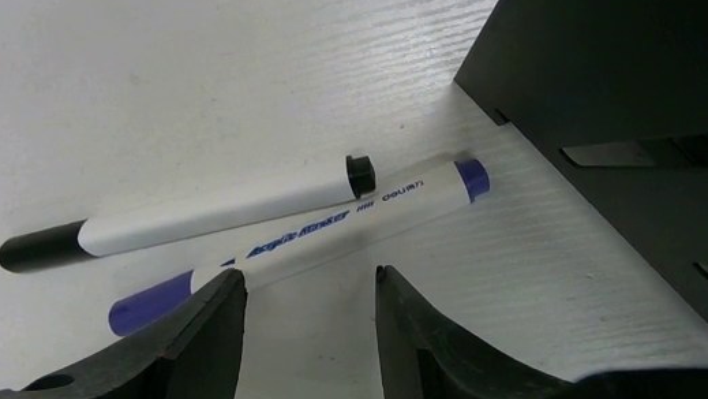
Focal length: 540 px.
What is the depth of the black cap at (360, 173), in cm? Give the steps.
Real size ≈ 1.1 cm
Opposite edges: (358, 158), (364, 195)
Apparent size = sqrt((364 - 358)^2 + (195 - 158)^2) = 37 px
Depth = focal length * real size / apparent size = 540 * 1.1 / 37 = 16.1 cm
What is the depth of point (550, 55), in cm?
8.3
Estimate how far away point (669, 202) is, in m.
0.092
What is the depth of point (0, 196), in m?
0.178
